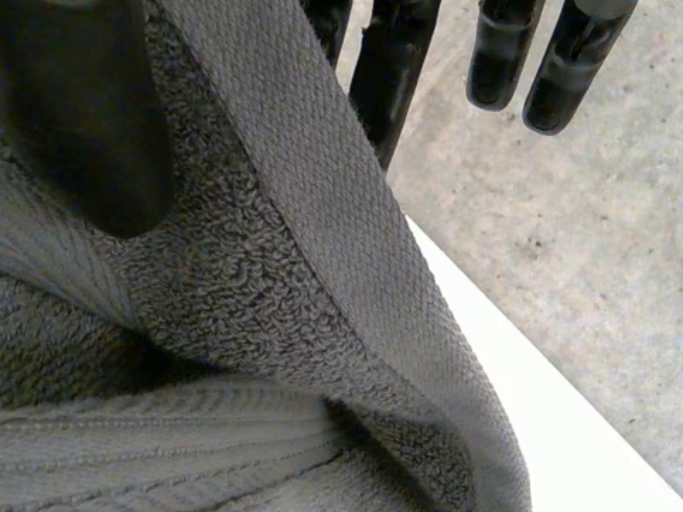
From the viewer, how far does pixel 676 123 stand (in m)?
0.528

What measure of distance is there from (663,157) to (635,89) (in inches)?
2.80

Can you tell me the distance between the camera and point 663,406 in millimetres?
542

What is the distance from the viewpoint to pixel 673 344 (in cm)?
53.6

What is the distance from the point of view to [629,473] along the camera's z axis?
49.7 centimetres

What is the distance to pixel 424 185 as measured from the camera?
2.065ft

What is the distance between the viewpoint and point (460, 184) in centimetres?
61.3

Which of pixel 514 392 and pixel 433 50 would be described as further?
pixel 433 50

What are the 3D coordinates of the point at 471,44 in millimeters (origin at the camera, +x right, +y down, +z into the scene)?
(140, -228, 601)

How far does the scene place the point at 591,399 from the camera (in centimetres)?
56.6

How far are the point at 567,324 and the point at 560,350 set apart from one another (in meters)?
0.028

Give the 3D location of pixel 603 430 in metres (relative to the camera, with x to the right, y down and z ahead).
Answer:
(0.248, 0.166, 0.531)

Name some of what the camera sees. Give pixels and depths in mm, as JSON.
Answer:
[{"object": "grey wall", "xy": [644, 232], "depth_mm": 542}]

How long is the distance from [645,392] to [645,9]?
36.9cm

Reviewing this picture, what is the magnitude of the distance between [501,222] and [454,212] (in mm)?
51

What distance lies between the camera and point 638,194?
1.782ft
